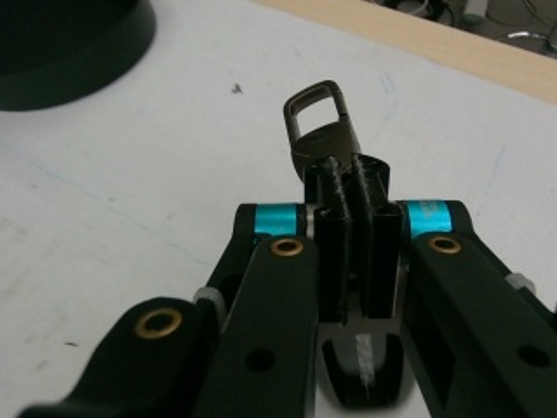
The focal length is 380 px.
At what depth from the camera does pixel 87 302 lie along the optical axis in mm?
191

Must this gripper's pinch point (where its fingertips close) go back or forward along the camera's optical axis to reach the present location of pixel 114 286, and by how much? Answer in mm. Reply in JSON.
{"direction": "forward", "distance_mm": 83}

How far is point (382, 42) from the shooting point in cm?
27.5

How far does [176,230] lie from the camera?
0.208 m

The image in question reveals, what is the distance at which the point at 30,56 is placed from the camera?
0.858ft

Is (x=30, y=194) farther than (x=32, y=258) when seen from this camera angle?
Yes

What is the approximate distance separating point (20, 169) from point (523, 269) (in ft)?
0.946

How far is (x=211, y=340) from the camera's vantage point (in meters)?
0.066

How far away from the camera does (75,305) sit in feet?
0.626

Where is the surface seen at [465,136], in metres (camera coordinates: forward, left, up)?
(0.225, -0.116, 0.045)

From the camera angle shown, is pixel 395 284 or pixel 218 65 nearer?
pixel 395 284

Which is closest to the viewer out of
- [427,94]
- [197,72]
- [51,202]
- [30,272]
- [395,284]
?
[395,284]

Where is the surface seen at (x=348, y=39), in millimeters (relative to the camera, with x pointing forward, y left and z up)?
(281, -54, 128)

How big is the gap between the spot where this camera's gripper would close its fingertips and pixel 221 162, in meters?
0.134

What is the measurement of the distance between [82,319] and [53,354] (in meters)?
0.018

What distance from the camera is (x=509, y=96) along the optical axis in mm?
238

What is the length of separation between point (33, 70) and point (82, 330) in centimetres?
16.3

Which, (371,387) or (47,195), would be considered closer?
(371,387)

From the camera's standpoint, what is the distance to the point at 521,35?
1236 mm

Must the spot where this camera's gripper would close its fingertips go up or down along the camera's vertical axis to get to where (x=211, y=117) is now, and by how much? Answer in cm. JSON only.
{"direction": "up", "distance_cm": 6.6}

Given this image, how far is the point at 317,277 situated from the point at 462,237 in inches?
1.28

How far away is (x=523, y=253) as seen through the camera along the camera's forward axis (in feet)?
0.602

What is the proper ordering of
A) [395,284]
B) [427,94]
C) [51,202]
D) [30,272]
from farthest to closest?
[427,94], [51,202], [30,272], [395,284]

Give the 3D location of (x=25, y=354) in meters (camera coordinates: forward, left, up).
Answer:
(0.181, 0.113, -0.066)

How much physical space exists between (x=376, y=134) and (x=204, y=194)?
11.0 centimetres

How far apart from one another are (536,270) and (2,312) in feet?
0.859

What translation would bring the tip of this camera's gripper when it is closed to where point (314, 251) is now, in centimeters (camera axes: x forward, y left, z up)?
(-3.6, 1.2, -0.2)
